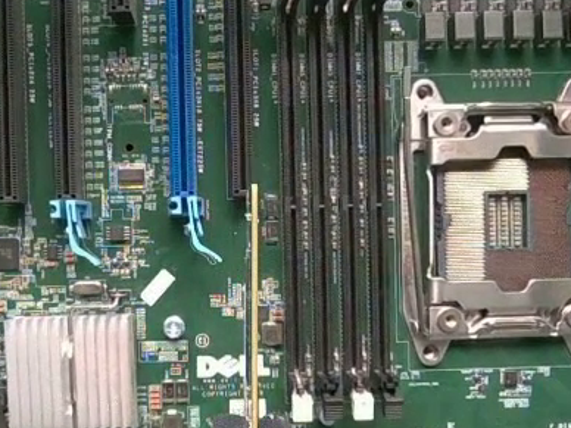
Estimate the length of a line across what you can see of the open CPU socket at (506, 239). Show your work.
Physical span ≈ 8.4 cm
Edge pixels: (502, 103), (510, 337)
Span in the image = sqrt((510 - 502)^2 + (337 - 103)^2) = 234 px
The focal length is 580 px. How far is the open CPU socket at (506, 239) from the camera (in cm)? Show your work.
Distance from the camera = focal length * physical span / span in the image = 580 * 8.4 / 234 = 20.8 cm
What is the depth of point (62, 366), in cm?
20.5
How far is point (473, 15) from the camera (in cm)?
20.6
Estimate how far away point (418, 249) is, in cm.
20.6
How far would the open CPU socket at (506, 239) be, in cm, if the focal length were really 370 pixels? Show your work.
Distance from the camera = focal length * physical span / span in the image = 370 * 8.4 / 234 = 13.3 cm
